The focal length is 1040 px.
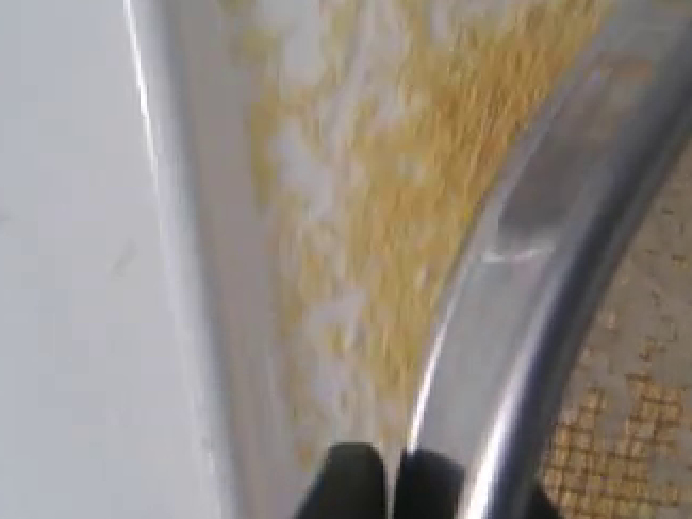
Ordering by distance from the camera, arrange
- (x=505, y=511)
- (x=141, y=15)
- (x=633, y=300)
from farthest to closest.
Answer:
1. (x=141, y=15)
2. (x=633, y=300)
3. (x=505, y=511)

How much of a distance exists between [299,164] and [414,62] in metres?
0.032

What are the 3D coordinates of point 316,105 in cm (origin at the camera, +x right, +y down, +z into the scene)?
(-0.6, -3.2, 21.4)

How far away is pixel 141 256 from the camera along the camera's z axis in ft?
0.707

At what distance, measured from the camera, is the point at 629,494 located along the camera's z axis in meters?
0.130

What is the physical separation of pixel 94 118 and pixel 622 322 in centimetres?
12.3

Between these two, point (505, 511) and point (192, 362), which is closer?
point (505, 511)

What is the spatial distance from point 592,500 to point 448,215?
0.100 m

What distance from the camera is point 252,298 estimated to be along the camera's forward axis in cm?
21.8

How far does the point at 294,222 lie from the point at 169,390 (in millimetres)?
43

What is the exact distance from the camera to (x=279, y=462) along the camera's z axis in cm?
22.4

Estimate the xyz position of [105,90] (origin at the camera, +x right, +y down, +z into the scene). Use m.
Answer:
(-0.047, -0.033, 0.210)

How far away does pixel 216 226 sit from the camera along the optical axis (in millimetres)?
214

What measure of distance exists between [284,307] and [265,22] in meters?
0.058

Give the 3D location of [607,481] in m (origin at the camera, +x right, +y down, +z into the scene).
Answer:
(0.033, 0.028, 0.129)

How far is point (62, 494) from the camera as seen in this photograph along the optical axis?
0.218 m

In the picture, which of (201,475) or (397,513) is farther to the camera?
(201,475)

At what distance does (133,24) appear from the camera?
20.8 centimetres

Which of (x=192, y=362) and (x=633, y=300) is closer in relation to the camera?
(x=633, y=300)

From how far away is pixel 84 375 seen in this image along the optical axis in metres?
0.217

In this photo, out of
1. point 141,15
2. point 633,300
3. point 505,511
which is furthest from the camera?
point 141,15

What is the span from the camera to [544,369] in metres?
0.080

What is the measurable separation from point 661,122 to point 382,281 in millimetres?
143
